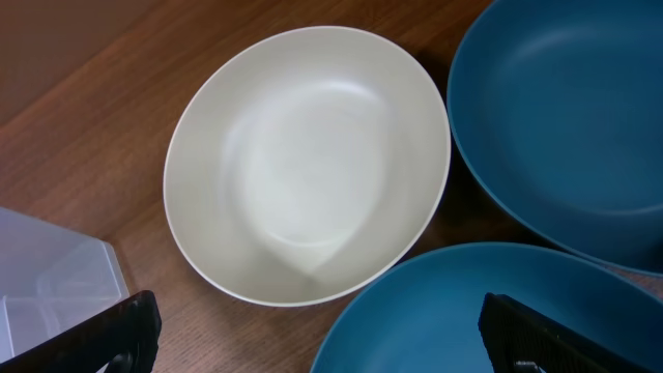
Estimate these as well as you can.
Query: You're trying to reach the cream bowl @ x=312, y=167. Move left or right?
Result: Left.
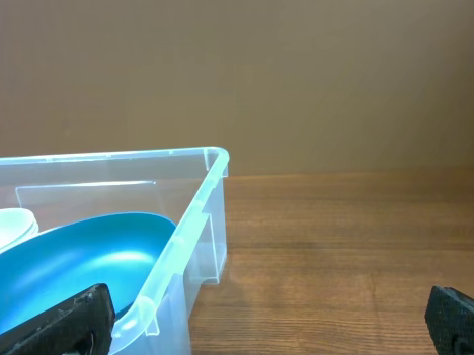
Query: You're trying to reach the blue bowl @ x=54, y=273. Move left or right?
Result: Left.
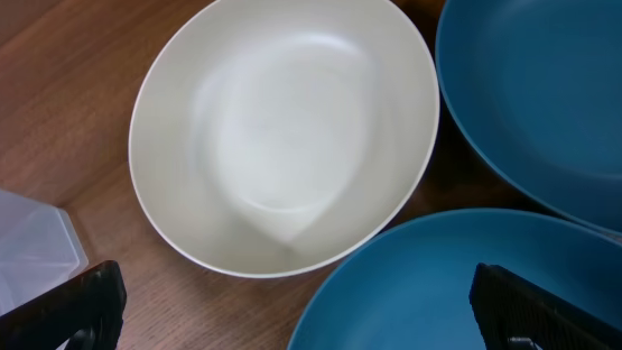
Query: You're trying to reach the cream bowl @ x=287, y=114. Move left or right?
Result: Left.
